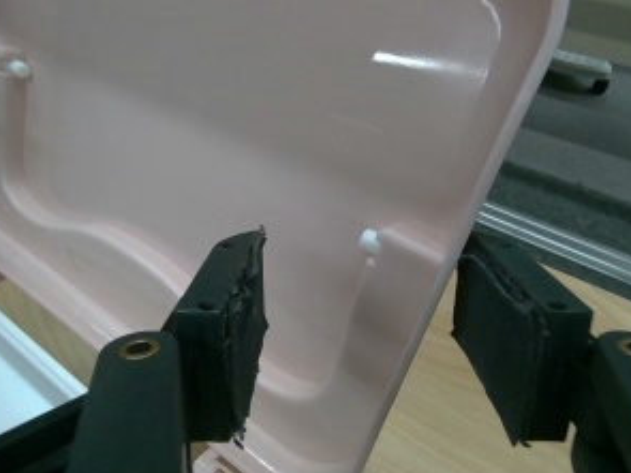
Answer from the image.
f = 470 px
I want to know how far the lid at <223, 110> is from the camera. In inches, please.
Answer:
About 6.2 inches
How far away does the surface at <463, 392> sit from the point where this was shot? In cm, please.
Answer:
About 29.1 centimetres
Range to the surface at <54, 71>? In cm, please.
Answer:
About 19.0 centimetres
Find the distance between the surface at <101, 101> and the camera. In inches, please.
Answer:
About 7.3 inches
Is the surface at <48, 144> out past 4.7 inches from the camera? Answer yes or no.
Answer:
Yes
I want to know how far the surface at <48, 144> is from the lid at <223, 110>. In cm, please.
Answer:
About 9.5 centimetres
